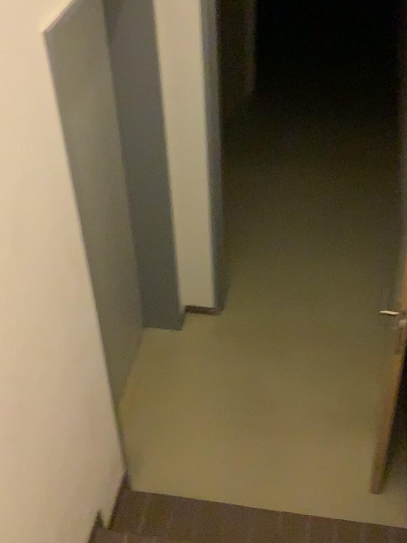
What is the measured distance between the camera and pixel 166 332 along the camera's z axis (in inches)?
155

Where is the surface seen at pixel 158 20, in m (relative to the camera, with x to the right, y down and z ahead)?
(-0.18, -1.02, 2.94)

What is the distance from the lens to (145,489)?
3264 millimetres

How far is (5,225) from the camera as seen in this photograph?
1782mm

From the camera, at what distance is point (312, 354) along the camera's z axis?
12.5 feet

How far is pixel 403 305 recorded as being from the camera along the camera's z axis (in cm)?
255

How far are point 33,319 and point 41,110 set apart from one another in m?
0.55

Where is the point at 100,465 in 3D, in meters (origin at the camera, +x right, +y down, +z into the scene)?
(-0.38, 0.70, 2.82)

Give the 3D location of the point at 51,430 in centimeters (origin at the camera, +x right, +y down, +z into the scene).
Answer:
(-44, 46, 224)

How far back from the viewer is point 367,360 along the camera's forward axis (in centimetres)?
376

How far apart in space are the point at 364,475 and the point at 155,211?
1501 mm

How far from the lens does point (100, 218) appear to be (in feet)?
10.0

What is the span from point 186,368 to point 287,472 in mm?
764

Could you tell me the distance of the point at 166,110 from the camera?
3170 millimetres

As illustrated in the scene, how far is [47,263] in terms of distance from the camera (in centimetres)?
208

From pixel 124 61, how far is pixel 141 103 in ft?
0.66
